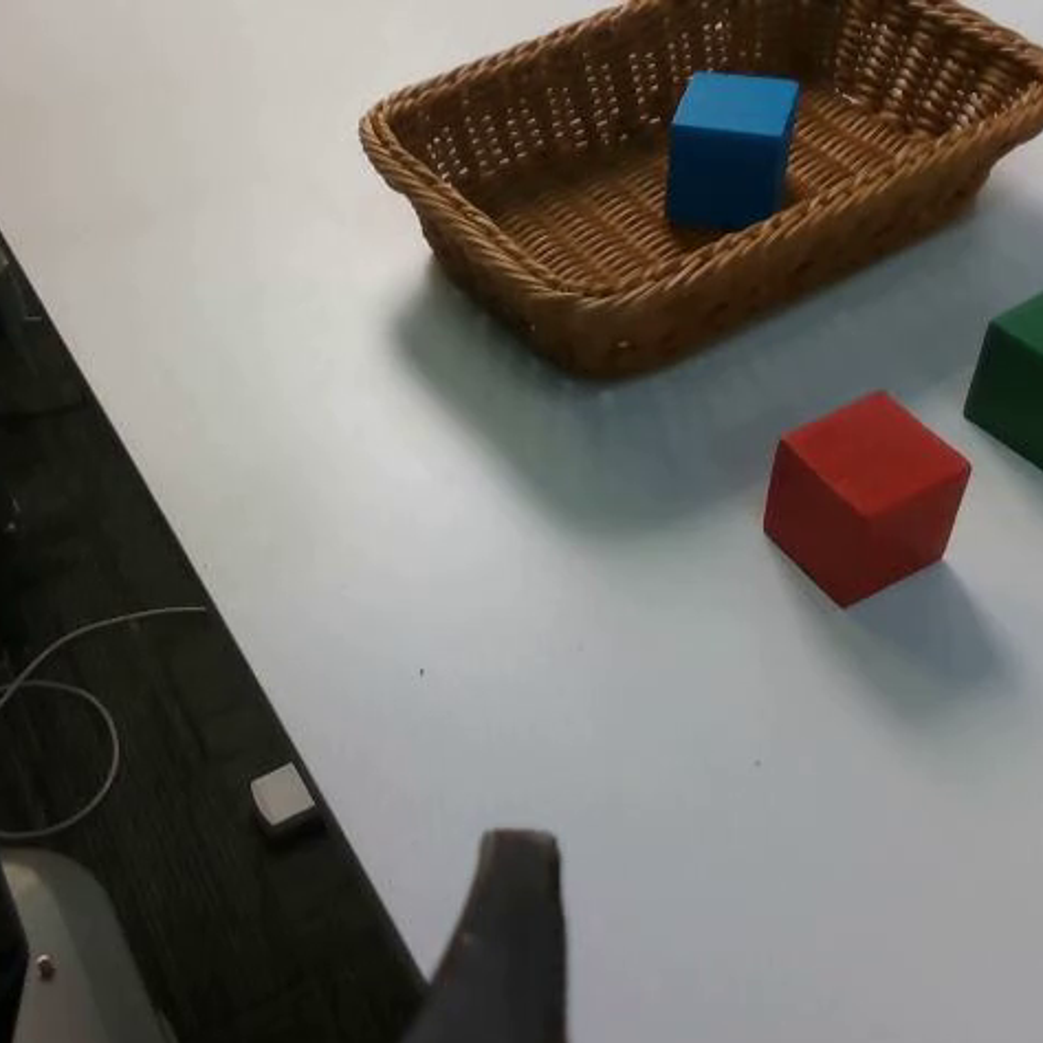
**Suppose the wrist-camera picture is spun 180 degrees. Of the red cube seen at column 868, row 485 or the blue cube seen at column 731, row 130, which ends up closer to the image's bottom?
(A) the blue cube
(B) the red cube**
(A)

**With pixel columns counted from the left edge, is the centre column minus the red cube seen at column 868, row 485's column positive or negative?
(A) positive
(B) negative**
(B)

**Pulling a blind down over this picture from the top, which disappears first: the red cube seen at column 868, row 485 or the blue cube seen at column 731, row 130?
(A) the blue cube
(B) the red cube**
(A)

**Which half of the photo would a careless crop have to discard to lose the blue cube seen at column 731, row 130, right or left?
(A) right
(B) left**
(A)

